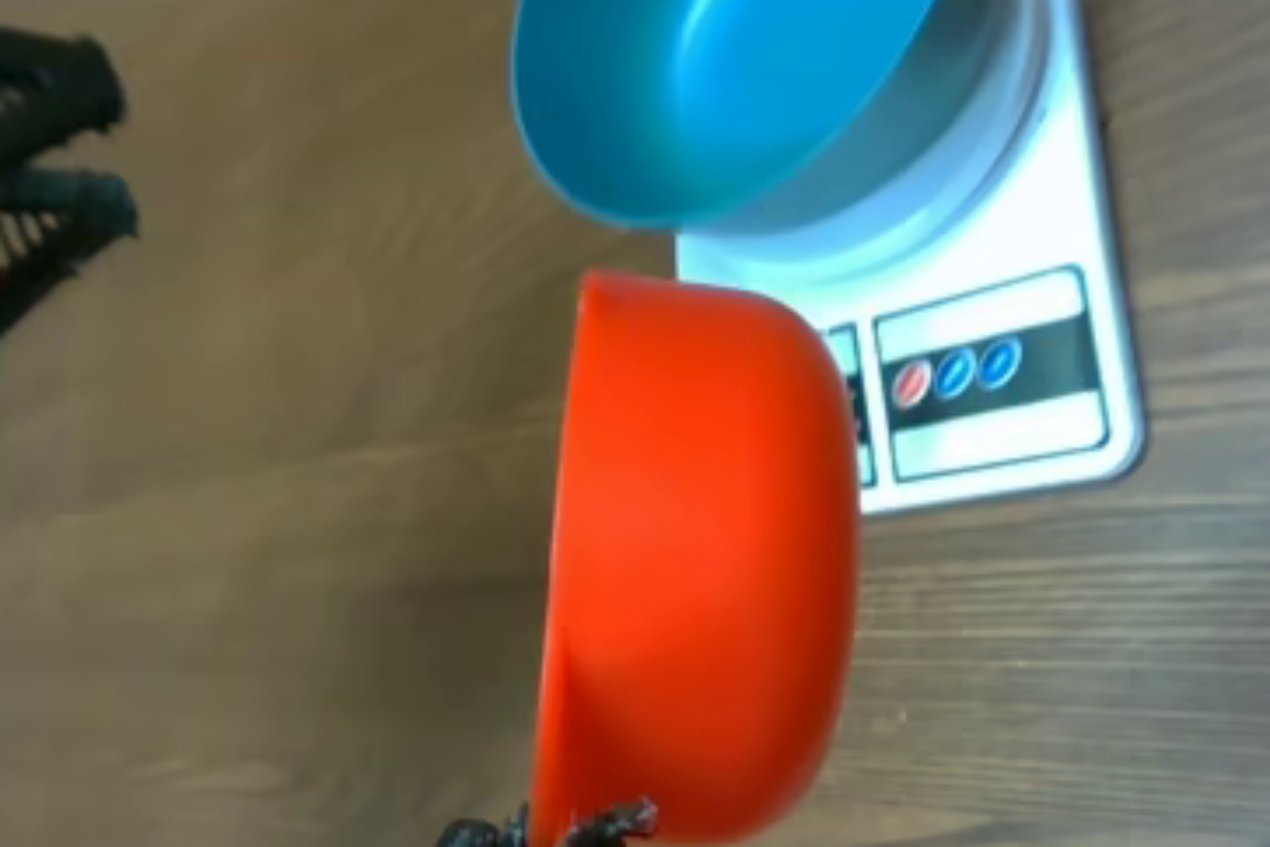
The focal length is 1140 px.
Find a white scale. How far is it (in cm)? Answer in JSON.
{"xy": [956, 281], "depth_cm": 35.7}
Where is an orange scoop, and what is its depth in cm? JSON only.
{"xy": [704, 495], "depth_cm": 9.9}
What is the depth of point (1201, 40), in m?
0.341
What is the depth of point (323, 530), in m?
0.598
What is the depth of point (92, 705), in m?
0.734
